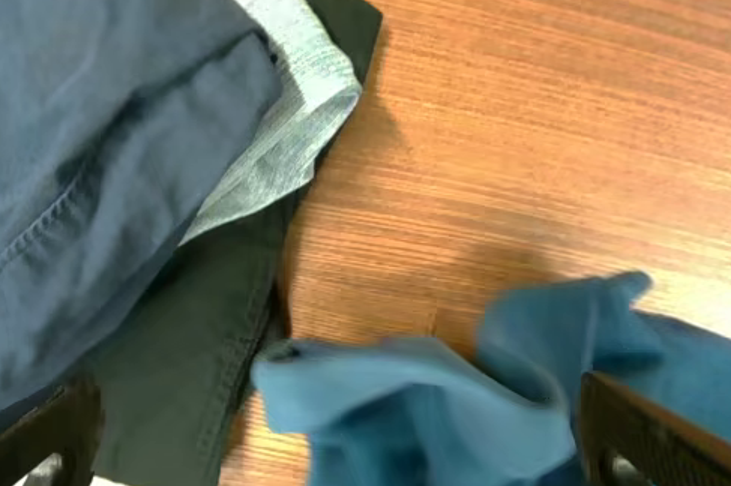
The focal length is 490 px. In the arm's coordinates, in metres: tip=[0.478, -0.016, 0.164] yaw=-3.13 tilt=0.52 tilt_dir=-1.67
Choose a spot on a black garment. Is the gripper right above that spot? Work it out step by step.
Black garment: pixel (168, 368)
Where the gripper would land: (319, 303)
Offset right in the image ~ -0.070 m
Offset up in the image ~ -0.026 m
Image right, in the arm's axes = (cos(yaw), sin(yaw)) = (cos(-3.13), sin(-3.13)) = (-1.000, -0.012)
Image up, in the arm's axes = (-sin(yaw), cos(yaw)) = (0.012, -1.000)
Move = offset right * image right + offset up * image up = -0.070 * (-1.000, -0.012) + (-0.026) * (0.012, -1.000) = (0.070, 0.027) m
New position = tip + move = (0.478, -0.016) + (0.070, 0.027) = (0.548, 0.011) m
Length of the move = sqrt(0.070**2 + 0.027**2) = 0.075 m
Lined up (within 0.02 m)? 0.075 >= 0.02, so no
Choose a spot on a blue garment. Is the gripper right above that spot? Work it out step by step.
Blue garment: pixel (72, 87)
Where the gripper would land: (319, 303)
Offset right in the image ~ -0.077 m
Offset up in the image ~ 0.077 m
Image right, in the arm's axes = (cos(yaw), sin(yaw)) = (cos(-3.13), sin(-3.13)) = (-1.000, -0.012)
Image up, in the arm's axes = (-sin(yaw), cos(yaw)) = (0.012, -1.000)
Move = offset right * image right + offset up * image up = -0.077 * (-1.000, -0.012) + 0.077 * (0.012, -1.000) = (0.078, -0.076) m
New position = tip + move = (0.478, -0.016) + (0.078, -0.076) = (0.556, -0.092) m
Length of the move = sqrt(0.078**2 + (-0.076)**2) = 0.109 m
Lined up (within 0.02 m)? 0.109 >= 0.02, so no
